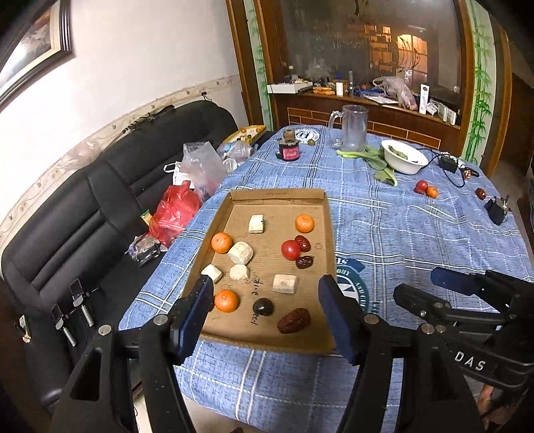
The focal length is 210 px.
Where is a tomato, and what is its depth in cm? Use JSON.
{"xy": [290, 249], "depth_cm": 31.2}
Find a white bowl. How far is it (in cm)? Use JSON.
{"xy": [404, 161], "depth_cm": 42.4}
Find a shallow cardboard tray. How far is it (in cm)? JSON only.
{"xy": [329, 239], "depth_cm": 32.7}
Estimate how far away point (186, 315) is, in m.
0.081
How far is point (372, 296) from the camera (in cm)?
26.1
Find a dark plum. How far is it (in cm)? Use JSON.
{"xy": [263, 306], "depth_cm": 25.5}
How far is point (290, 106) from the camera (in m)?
1.184
